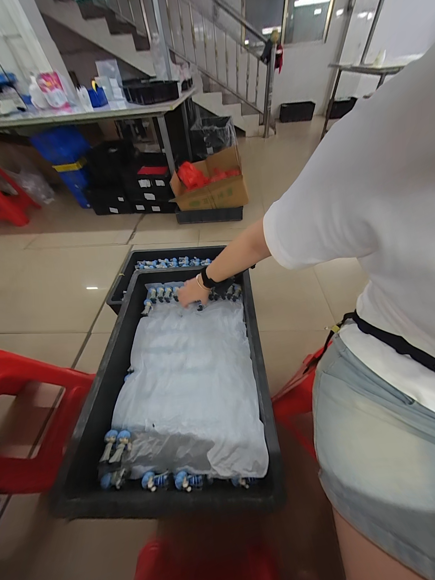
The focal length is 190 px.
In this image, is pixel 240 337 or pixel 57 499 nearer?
pixel 57 499

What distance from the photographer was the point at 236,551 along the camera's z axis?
57.3 cm

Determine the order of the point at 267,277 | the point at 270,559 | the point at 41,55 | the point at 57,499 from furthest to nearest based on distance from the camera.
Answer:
the point at 41,55 > the point at 267,277 > the point at 270,559 > the point at 57,499

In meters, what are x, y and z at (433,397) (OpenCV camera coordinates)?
(0.280, 0.139, 0.251)

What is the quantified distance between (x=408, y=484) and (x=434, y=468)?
0.04 metres

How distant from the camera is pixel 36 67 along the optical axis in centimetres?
152.5

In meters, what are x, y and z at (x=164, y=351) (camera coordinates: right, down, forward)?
(-0.158, 0.183, 0.580)

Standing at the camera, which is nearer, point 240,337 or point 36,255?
point 240,337

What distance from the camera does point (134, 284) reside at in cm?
66.0

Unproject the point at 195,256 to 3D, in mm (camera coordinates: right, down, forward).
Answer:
(-128, -195, 1127)

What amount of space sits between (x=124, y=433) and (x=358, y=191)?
23.64 inches

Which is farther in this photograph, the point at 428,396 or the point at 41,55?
the point at 41,55

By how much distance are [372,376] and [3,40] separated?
2.80 metres

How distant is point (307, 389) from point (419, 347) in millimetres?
304

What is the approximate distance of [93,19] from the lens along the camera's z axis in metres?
1.47

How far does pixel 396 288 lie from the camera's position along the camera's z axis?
200 millimetres

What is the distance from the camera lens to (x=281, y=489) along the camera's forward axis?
345 mm

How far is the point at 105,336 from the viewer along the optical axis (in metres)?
1.06

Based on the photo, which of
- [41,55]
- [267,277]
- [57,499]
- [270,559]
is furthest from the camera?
[41,55]

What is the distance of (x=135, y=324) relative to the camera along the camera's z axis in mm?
687

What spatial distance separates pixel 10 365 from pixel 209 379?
594 mm

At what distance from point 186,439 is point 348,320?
0.42 meters

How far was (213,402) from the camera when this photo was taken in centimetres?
45.8
